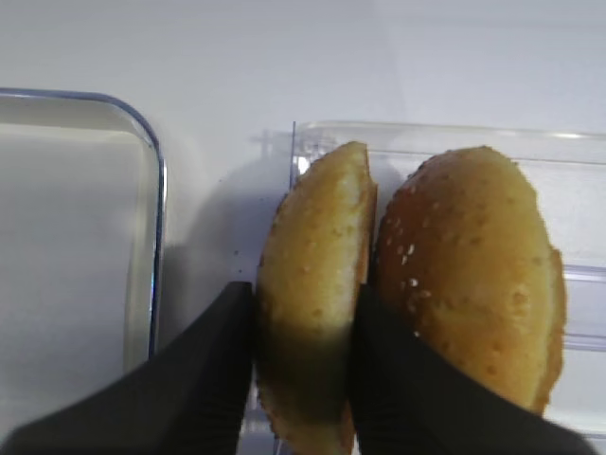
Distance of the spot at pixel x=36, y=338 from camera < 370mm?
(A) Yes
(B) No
(A) Yes

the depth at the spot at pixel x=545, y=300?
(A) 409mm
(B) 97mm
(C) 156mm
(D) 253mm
(B) 97mm

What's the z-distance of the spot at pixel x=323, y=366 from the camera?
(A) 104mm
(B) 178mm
(A) 104mm

